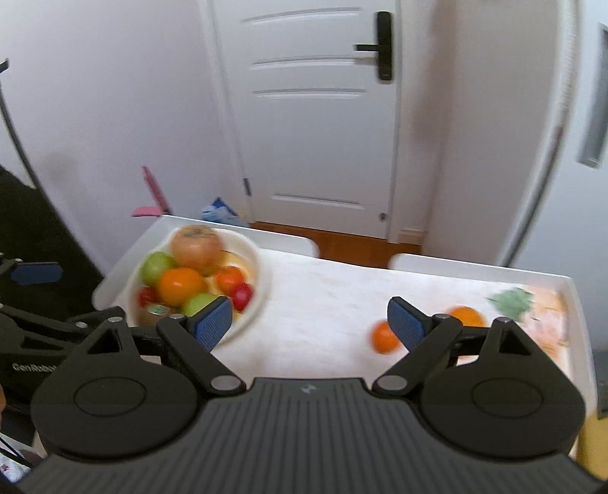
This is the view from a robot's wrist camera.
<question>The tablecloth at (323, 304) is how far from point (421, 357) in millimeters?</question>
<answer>~277 millimetres</answer>
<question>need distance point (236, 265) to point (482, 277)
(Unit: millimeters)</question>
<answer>~336 millimetres</answer>
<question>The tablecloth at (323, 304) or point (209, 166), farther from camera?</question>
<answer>point (209, 166)</answer>
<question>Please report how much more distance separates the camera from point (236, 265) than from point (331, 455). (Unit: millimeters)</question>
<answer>~352 millimetres</answer>
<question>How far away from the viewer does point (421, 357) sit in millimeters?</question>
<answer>~66 millimetres</answer>
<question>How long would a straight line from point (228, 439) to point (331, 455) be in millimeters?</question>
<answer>~18 millimetres</answer>
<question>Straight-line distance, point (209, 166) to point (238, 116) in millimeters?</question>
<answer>~275 millimetres</answer>
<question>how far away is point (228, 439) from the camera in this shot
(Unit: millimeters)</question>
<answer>~39 millimetres</answer>
